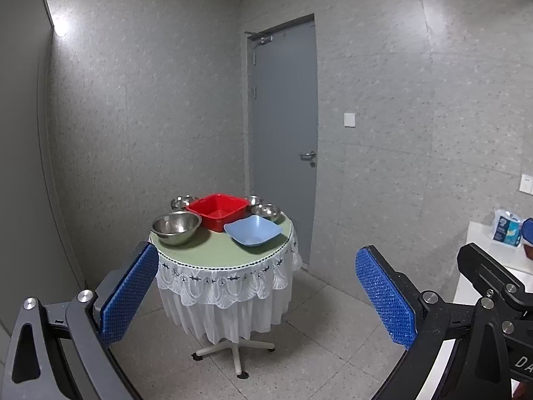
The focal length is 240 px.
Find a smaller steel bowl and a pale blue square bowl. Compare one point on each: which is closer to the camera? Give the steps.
Smaller steel bowl: pixel (266, 211), depth ≈ 107.4 cm
Pale blue square bowl: pixel (251, 231), depth ≈ 97.0 cm
Compare the depths: 97.0 < 107.4
Closer: pale blue square bowl
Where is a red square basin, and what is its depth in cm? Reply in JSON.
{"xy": [217, 209], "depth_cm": 120.7}
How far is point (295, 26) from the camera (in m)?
1.722
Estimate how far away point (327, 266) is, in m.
1.873
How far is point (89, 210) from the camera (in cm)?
164.8
